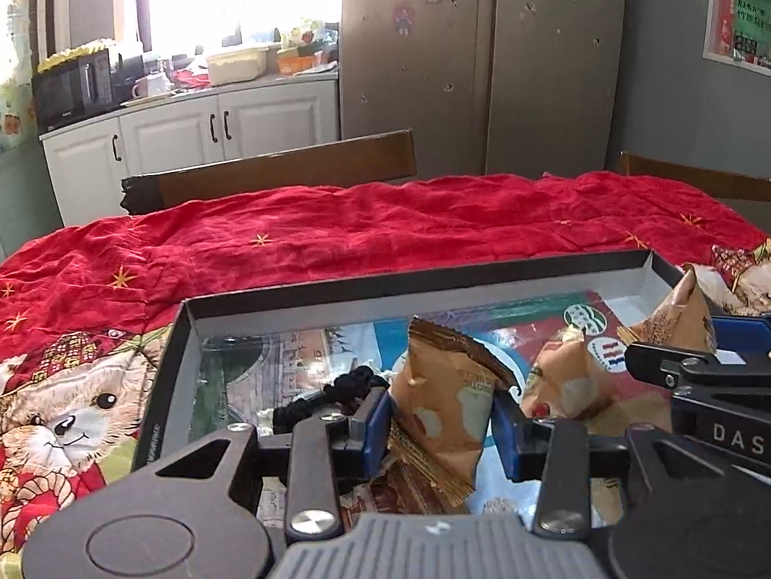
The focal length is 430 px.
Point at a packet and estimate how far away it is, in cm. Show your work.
Location: (443, 388)
Opposite edges: (391, 385), (487, 426)
Apparent size = √((487 - 391)² + (426 - 385)²) = 104 px
Real size ≈ 3.5 cm
Distance = focal length · real size / apparent size = 430 · 3.5 / 104 = 14.5 cm
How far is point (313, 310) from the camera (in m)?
0.24
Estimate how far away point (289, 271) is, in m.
0.31
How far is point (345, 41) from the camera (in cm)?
101.8
